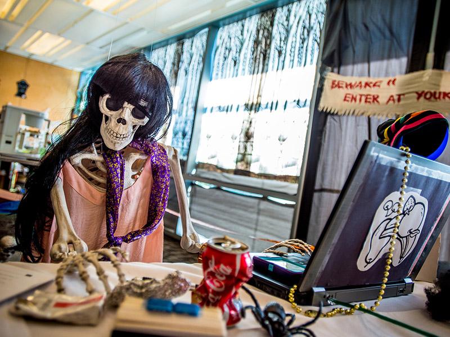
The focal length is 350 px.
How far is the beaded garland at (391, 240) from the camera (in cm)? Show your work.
Endpoints: (411, 156), (292, 309)
Real size: about 40.2 cm
Size in the image = sqrt((411 - 292)^2 + (309 - 156)^2) = 194 px
Depth = focal length * real size / size in the image = 350 * 40.2 / 194 = 72.5 cm
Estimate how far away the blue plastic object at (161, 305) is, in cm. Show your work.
Endpoints: (145, 304), (173, 306)
Real size: about 3.4 cm
Size in the image = sqrt((173 - 145)^2 + (306 - 304)^2) = 28 px
Depth = focal length * real size / size in the image = 350 * 3.4 / 28 = 42.5 cm
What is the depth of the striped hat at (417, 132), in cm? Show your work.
Endpoints: (379, 124), (445, 147)
Real size: about 17.8 cm
Size in the image = sqrt((445 - 379)^2 + (147 - 124)^2) = 70 px
Depth = focal length * real size / size in the image = 350 * 17.8 / 70 = 89.0 cm
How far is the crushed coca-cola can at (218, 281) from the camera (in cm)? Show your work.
Endpoints: (245, 243), (227, 326)
Real size: about 13.3 cm
Size in the image = sqrt((245 - 227)^2 + (326 - 243)^2) = 85 px
Depth = focal length * real size / size in the image = 350 * 13.3 / 85 = 54.8 cm
